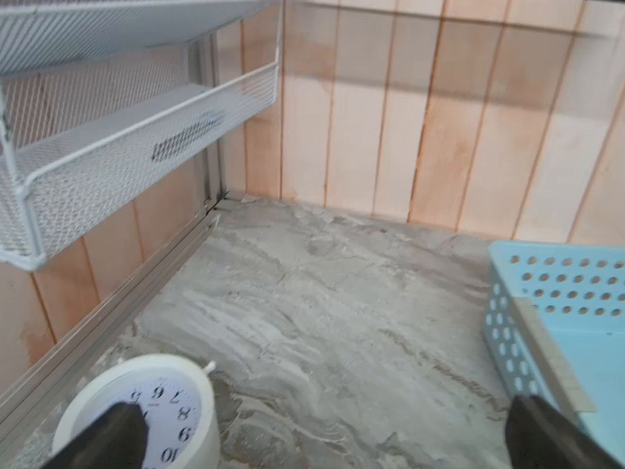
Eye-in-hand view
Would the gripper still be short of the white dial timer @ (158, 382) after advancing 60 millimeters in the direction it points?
Yep.
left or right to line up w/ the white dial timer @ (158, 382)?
left
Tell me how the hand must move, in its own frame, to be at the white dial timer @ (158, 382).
Left 110 millimeters, down 130 millimeters, forward 110 millimeters.
